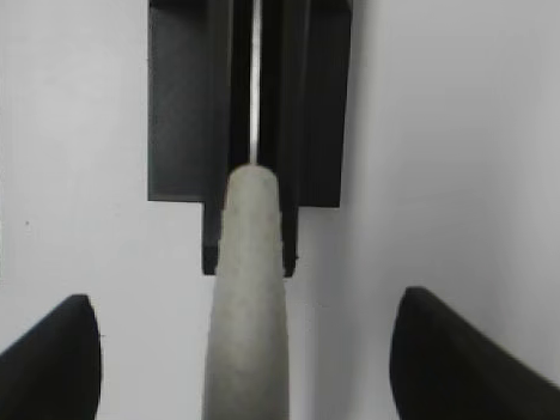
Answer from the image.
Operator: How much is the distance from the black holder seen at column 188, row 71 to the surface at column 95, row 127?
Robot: 0.043 metres
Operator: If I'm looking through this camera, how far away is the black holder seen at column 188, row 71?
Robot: 0.225 metres
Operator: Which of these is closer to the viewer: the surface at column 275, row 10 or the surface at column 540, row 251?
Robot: the surface at column 275, row 10
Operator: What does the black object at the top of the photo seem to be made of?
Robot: It seems to be made of black plastic or dark-coated metal.
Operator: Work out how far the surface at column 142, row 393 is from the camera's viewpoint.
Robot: 0.251 metres
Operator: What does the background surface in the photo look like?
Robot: It is a plain, smooth, whitish-grey surface.
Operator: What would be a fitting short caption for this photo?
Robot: Pale rod near a black holder
